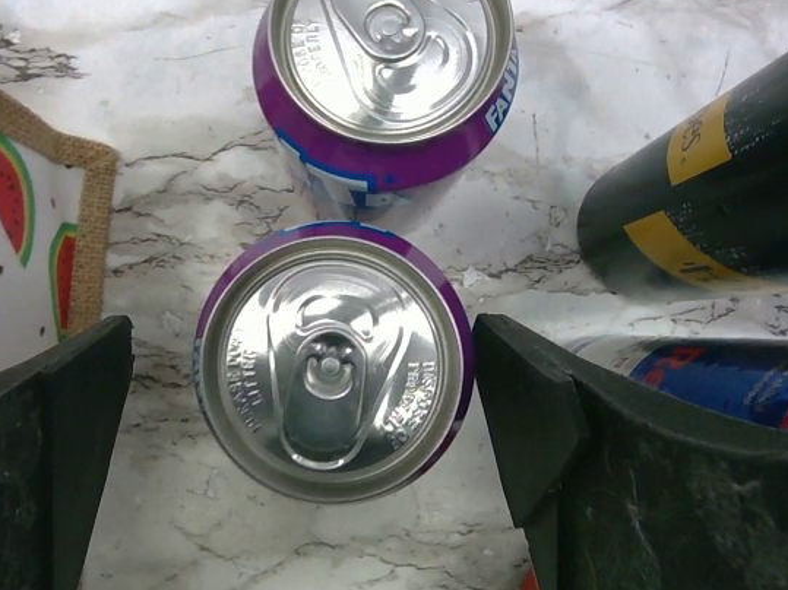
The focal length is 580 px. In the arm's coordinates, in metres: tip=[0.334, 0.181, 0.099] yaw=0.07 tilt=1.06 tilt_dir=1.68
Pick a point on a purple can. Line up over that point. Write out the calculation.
Purple can: pixel (334, 370)
Spot straight below the gripper: (302, 325)
Offset right in the picture ≈ 0.009 m
Offset up in the picture ≈ -0.011 m
Picture right, in the arm's axes = (cos(yaw), sin(yaw)) = (cos(0.07), sin(0.07)) = (0.998, 0.070)
Picture up, in the arm's axes = (-sin(yaw), cos(yaw)) = (-0.070, 0.998)
Move = offset right * picture right + offset up * picture up = 0.009 * (0.998, 0.070) + (-0.011) * (-0.070, 0.998) = (0.010, -0.010) m
Goal = tip + move = (0.334, 0.181) + (0.010, -0.010) = (0.344, 0.171) m
Length of the move = sqrt(0.010^2 + (-0.010)^2) = 0.014 m
Lined up already (within 0.02 m)? 0.014 < 0.02, so yes
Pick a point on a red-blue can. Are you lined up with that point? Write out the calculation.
Red-blue can: pixel (699, 377)
Spot straight below the gripper: (302, 325)
Offset right in the picture ≈ 0.095 m
Offset up in the picture ≈ -0.014 m
Picture right, in the arm's axes = (cos(yaw), sin(yaw)) = (cos(0.07), sin(0.07)) = (0.998, 0.070)
Picture up, in the arm's axes = (-sin(yaw), cos(yaw)) = (-0.070, 0.998)
Move = offset right * picture right + offset up * picture up = 0.095 * (0.998, 0.070) + (-0.014) * (-0.070, 0.998) = (0.096, -0.007) m
Goal = tip + move = (0.334, 0.181) + (0.096, -0.007) = (0.430, 0.174) m
Length of the move = sqrt(0.096^2 + (-0.007)^2) = 0.096 m
Lined up (within 0.02 m)? 0.096 >= 0.02, so no
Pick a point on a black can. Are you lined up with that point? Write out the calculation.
Black can: pixel (699, 194)
Spot straight below the gripper: (302, 325)
Offset right in the picture ≈ 0.100 m
Offset up in the picture ≈ 0.031 m
Picture right, in the arm's axes = (cos(yaw), sin(yaw)) = (cos(0.07), sin(0.07)) = (0.998, 0.070)
Picture up, in the arm's axes = (-sin(yaw), cos(yaw)) = (-0.070, 0.998)
Move = offset right * picture right + offset up * picture up = 0.100 * (0.998, 0.070) + 0.031 * (-0.070, 0.998) = (0.098, 0.038) m
Goal = tip + move = (0.334, 0.181) + (0.098, 0.038) = (0.432, 0.219) m
Length of the move = sqrt(0.098^2 + 0.038^2) = 0.105 m
Lined up (within 0.02 m)? 0.105 >= 0.02, so no
